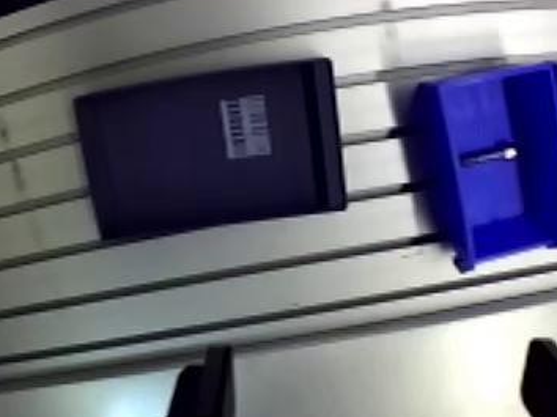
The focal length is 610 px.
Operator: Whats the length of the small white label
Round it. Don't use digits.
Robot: Five centimetres
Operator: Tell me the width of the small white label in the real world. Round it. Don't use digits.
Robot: Four centimetres
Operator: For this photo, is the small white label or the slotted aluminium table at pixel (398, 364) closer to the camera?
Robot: The small white label
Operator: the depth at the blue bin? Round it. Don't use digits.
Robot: Fifty-two centimetres
